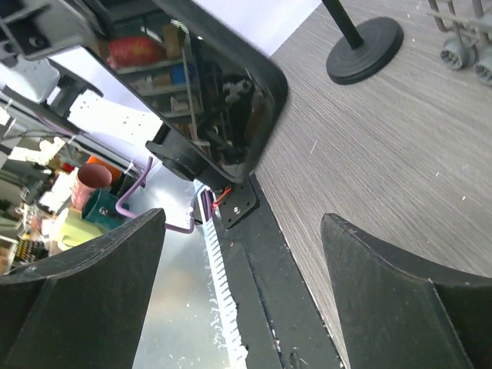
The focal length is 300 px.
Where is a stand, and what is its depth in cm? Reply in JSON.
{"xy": [367, 46], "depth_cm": 41.8}
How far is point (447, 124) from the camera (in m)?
0.305
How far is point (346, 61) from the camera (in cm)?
43.7
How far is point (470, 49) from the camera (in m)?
0.300
